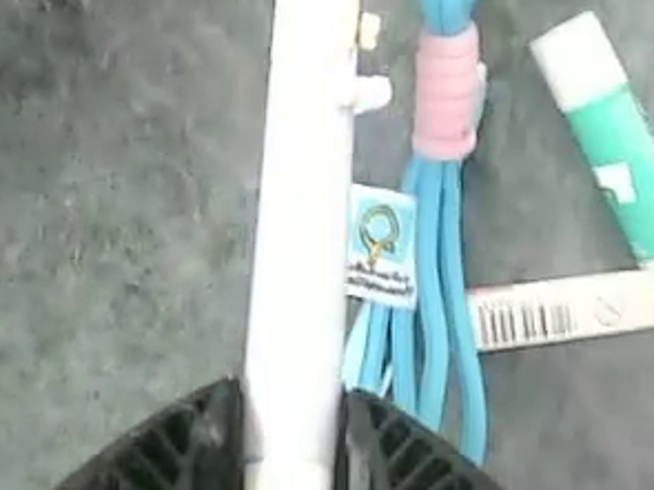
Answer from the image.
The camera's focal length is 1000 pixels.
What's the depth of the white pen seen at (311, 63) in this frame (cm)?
14.8 cm
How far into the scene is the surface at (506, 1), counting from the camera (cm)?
28.8 cm
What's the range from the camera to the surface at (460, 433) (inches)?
10.7 in
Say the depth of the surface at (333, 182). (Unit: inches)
5.7 in
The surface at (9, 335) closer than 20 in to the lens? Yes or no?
yes
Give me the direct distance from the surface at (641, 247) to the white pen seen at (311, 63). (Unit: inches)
6.1 in
